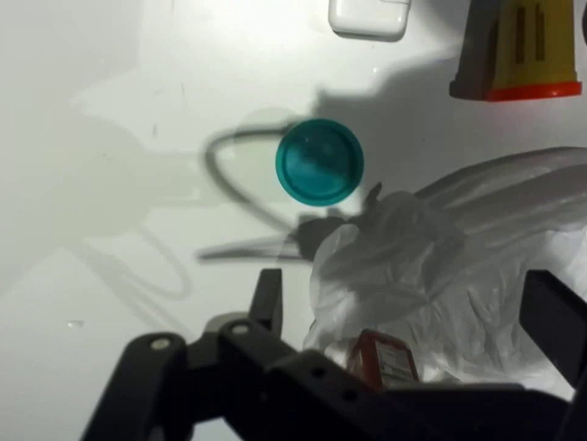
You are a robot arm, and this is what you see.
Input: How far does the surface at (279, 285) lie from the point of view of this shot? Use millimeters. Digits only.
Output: 144
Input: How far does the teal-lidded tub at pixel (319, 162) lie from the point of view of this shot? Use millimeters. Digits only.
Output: 258
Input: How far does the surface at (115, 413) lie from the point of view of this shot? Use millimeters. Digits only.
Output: 88
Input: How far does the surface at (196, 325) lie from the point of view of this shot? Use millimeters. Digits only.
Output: 369
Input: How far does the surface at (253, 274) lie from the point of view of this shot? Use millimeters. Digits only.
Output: 349
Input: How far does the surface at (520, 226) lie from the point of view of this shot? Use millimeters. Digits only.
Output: 310
